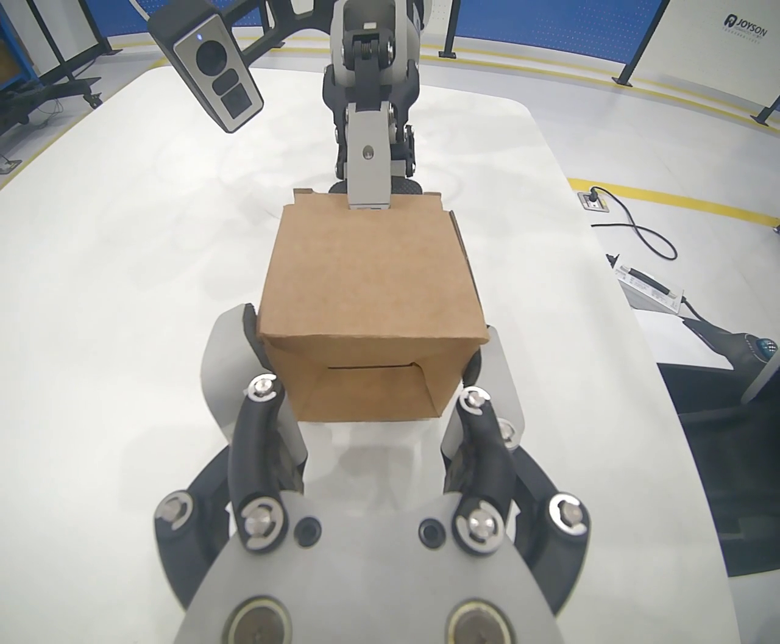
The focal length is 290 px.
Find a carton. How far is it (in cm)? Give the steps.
Pixel: (365, 286)
Edges: (259, 306), (481, 306)
Size in the image = 481 - 259 = 222 px
True size ≈ 8.4 cm
Distance = focal length * true size / size in the image = 290 * 8.4 / 222 = 11.0 cm
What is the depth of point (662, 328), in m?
0.523
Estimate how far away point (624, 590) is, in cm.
12.8
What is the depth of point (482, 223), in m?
0.271
